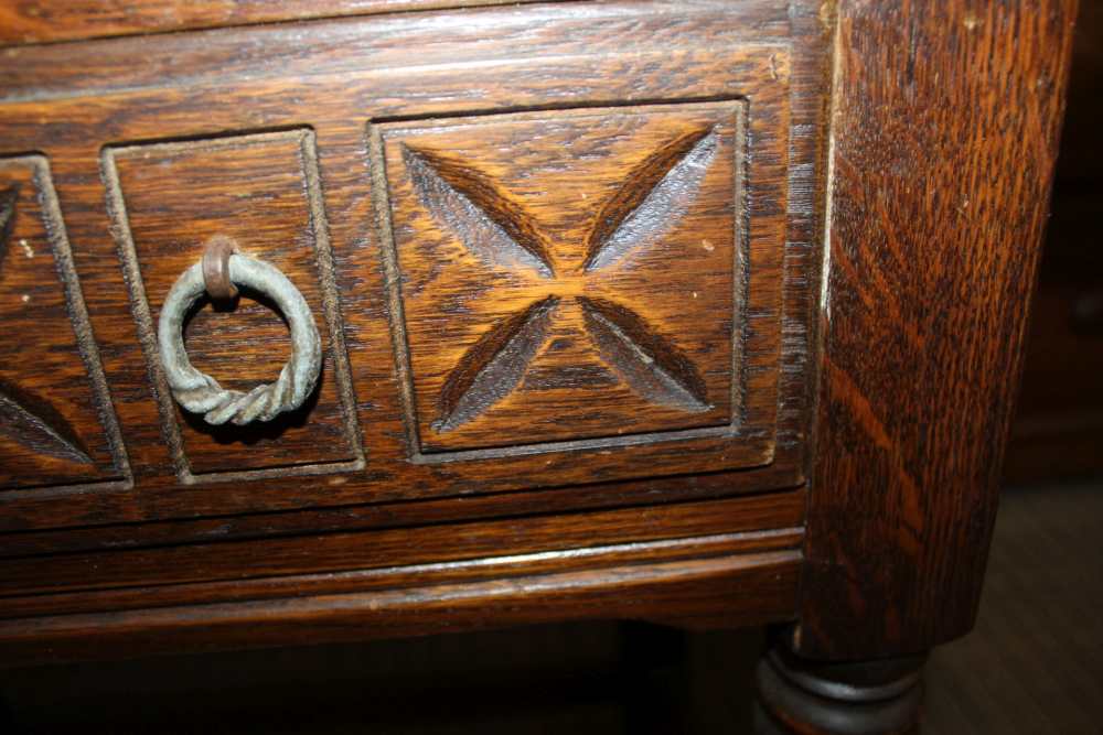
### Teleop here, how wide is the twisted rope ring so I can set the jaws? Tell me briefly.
The twisted rope ring is roughly 1.7 in across.

